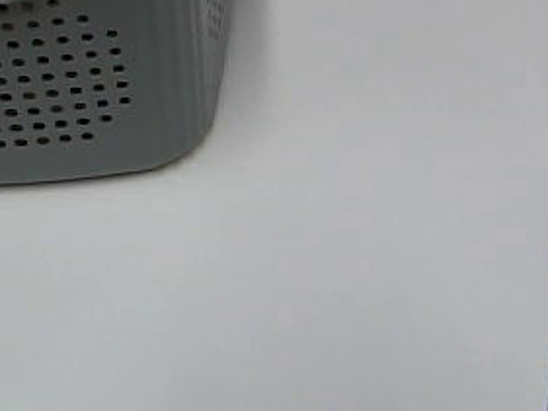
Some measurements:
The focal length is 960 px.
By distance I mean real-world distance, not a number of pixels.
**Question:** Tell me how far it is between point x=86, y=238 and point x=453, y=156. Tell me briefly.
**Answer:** It's about 18.5 centimetres.

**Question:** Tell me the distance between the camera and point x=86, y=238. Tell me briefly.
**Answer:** Somewhere near 45.9 centimetres.

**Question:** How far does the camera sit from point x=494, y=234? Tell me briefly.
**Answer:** Approximately 45.3 centimetres.

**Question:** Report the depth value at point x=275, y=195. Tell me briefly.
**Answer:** It's roughly 47.2 centimetres from the lens.

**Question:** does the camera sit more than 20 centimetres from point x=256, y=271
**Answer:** Yes

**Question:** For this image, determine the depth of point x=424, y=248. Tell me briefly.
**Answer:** Somewhere near 44.9 centimetres.

